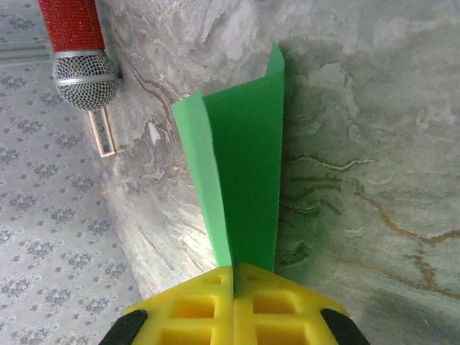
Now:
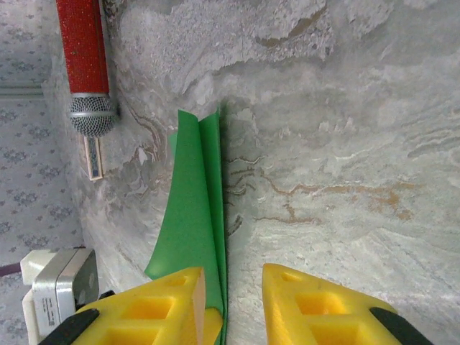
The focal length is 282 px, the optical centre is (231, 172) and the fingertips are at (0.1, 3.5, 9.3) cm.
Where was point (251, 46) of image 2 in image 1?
out of view
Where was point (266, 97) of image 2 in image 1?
[389, 36]
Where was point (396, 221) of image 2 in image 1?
out of view
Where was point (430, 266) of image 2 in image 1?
out of view
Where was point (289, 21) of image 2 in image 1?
out of view
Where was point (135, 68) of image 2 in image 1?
[131, 8]
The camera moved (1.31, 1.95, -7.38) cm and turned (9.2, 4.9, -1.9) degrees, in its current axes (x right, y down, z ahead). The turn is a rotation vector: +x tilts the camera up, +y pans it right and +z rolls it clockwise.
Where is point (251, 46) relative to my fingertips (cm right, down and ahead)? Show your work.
Match in image 1: out of view, so can't triangulate
Estimated depth ≈ 14.5 cm
Right of the camera = (x - centre x) × depth / focal length = (251 - 231) × 14.5 / 282 = 1.0 cm
Down from the camera = (y - centre y) × depth / focal length = (46 - 172) × 14.5 / 282 = -6.5 cm
From the fingertips = (right, down, depth) - fingertips = (1.0, -6.5, 14.5) - (0.1, 3.5, 9.3) = (0.9, -10.0, 5.2) cm
Would closing now pinch that exact spot? no
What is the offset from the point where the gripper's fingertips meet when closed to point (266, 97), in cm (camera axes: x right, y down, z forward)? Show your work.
Match in image 1: (389, 36)
Lens distortion: small
With the camera's turn undone = (389, 36) rotated by (-9.2, -4.9, 1.9) degrees = (354, 97)
Parallax in x = 354 - 266 = 88 px
Pixels from centre = 354 - 231 = 123 px
Depth = (focal length × move right - pixels from centre × move ahead) / parallax = (282 × 1.31 - 123 × (-7.38)) / 88 = (369.42 - (-907.74)) / 88 = 1277.16 / 88 = 14.5 cm
Right of the camera = (x - centre x) × depth / focal length = (266 - 231) × 14.5 / 282 = 1.8 cm
Down from the camera = (y - centre y) × depth / focal length = (97 - 172) × 14.5 / 282 = -3.9 cm
From the fingertips = (right, down, depth) - fingertips = (1.8, -3.9, 14.5) - (0.1, 3.5, 9.3) = (1.7, -7.4, 5.2) cm
Would closing now pinch that exact spot? no
